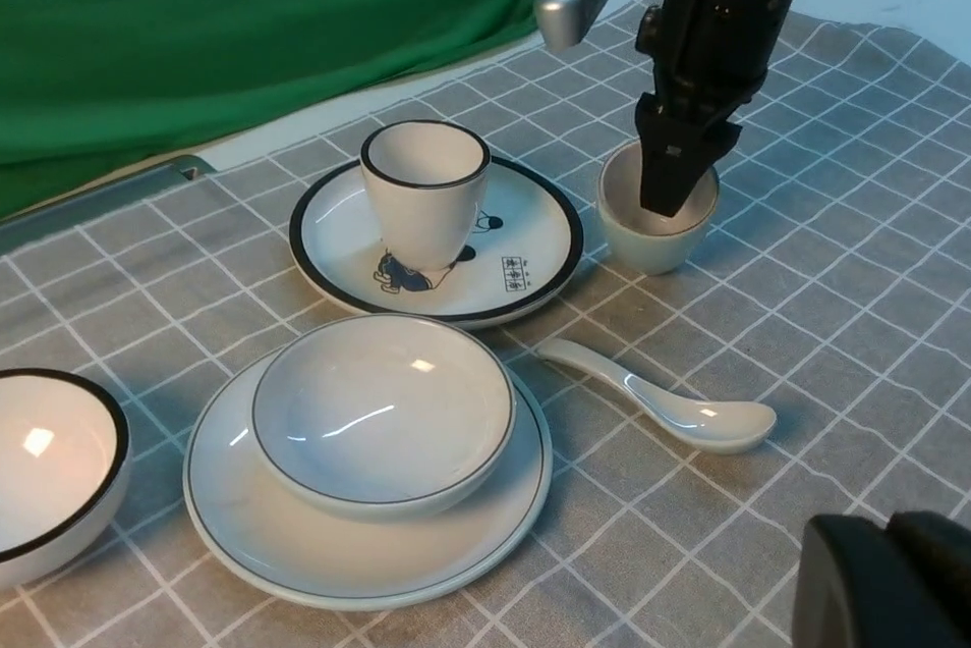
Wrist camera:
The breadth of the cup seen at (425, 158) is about 0.068 meters.
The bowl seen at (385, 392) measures 0.123 meters across.
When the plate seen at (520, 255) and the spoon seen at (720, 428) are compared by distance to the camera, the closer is the spoon.
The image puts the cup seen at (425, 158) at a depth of 0.569 meters.
